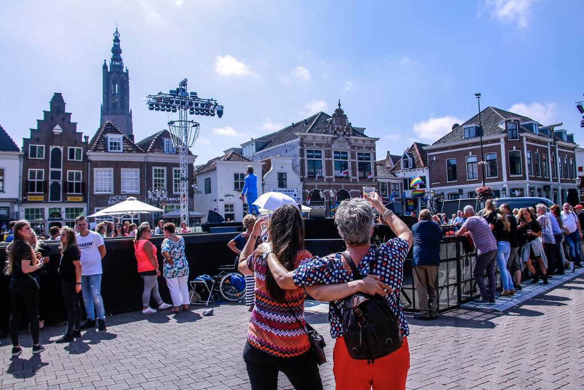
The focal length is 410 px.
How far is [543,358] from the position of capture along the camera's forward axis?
4902 millimetres

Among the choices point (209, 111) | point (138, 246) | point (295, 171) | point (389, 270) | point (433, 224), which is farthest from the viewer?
point (295, 171)

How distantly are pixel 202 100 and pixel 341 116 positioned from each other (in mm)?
18257

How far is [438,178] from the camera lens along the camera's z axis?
147 feet

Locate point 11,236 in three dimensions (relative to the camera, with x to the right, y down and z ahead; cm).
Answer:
(-834, 122, 1223)

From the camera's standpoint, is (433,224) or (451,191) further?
(451,191)

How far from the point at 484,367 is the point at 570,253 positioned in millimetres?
9473

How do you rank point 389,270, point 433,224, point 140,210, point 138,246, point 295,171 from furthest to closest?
point 295,171 > point 140,210 > point 138,246 > point 433,224 > point 389,270

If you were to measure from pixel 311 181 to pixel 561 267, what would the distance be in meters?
30.0

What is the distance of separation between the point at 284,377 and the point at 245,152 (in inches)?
1779

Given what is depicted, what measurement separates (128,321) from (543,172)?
4592 cm

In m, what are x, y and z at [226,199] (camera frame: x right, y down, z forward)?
(-5.75, 0.40, 36.41)

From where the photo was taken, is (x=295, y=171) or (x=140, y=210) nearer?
(x=140, y=210)

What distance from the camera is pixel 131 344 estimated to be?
612cm

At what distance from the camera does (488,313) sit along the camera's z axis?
7195 millimetres

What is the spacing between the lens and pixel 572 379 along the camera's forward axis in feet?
14.0

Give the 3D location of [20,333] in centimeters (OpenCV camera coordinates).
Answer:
(-463, 237, 702)

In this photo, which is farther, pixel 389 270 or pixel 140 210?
pixel 140 210

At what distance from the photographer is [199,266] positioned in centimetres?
969

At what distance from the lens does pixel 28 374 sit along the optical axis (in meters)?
4.98

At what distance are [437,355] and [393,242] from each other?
329 cm

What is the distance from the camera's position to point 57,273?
302 inches

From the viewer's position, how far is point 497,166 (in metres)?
40.4
